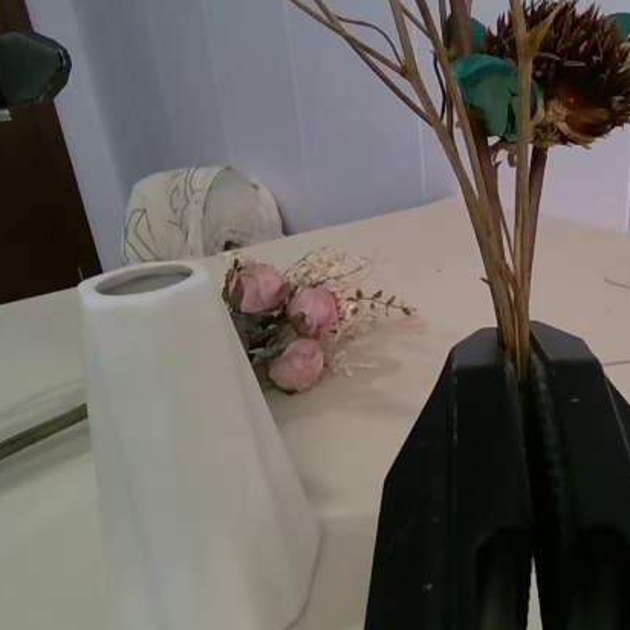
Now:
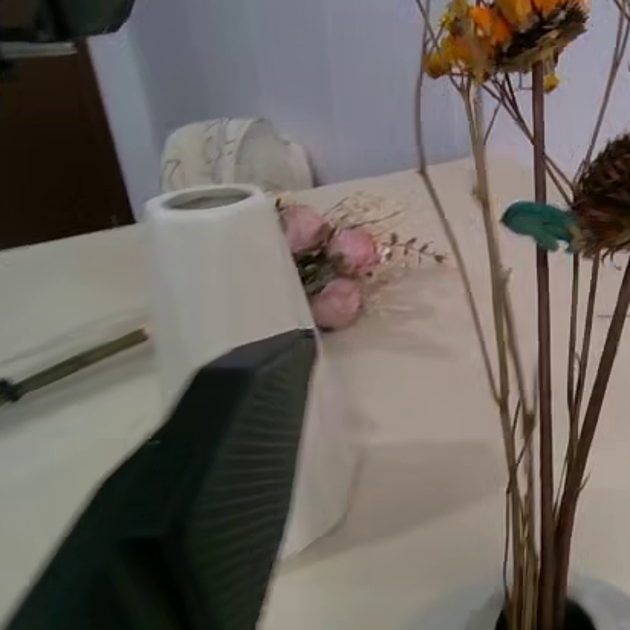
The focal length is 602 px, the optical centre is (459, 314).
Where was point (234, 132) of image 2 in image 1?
[201, 181]
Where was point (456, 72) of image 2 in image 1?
moved
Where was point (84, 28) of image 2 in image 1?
[19, 96]
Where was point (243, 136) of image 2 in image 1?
[210, 185]
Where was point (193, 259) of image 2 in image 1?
[127, 348]
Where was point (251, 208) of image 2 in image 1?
[190, 289]
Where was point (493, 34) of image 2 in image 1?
moved
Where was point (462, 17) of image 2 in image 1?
moved
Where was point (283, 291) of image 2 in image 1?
[228, 374]
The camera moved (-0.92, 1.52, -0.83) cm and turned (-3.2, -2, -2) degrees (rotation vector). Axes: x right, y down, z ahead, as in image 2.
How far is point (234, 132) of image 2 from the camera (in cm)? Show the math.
In image 1: (201, 181)
Lens distortion: small
Corrected for the turn = (201, 181) rotated by (3.2, 2, 2) degrees = (227, 139)
Disparity in x = 227 - 234 = -7 px, too small to triangulate
Depth ≈ 120.7 cm
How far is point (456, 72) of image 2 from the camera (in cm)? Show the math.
In image 1: it moved, so can't triangulate
Depth ≈ 14.2 cm
